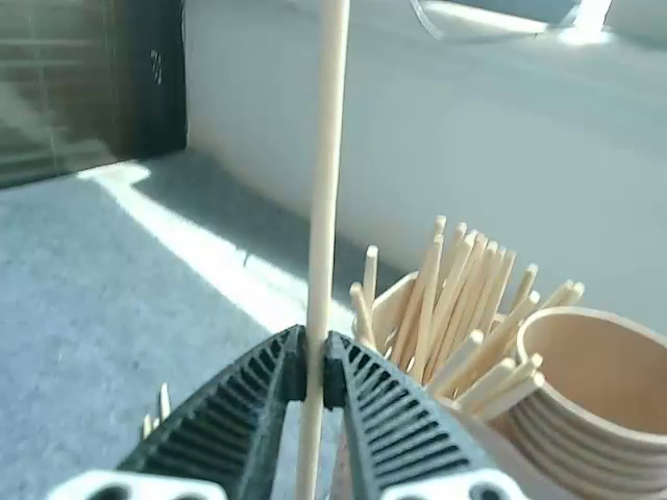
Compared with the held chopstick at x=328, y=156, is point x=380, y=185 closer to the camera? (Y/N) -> N
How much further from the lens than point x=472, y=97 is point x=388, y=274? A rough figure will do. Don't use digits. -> four inches
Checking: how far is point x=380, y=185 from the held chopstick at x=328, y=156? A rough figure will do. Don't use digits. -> seventeen inches
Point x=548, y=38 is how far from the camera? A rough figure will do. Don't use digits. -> fourteen inches
